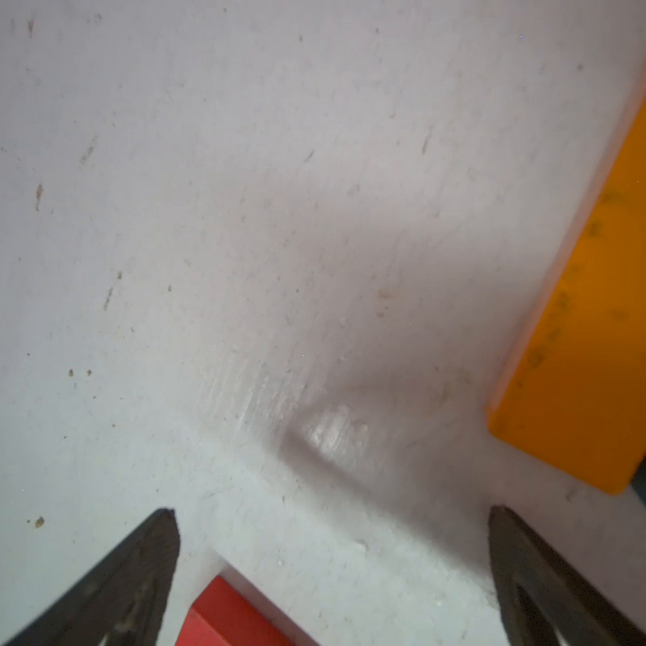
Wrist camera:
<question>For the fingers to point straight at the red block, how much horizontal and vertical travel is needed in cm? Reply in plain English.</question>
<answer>Needs 4.2 centimetres left and 5.4 centimetres down to point at the red block.</answer>
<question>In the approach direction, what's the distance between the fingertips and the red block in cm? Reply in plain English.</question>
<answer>0.6 centimetres.</answer>
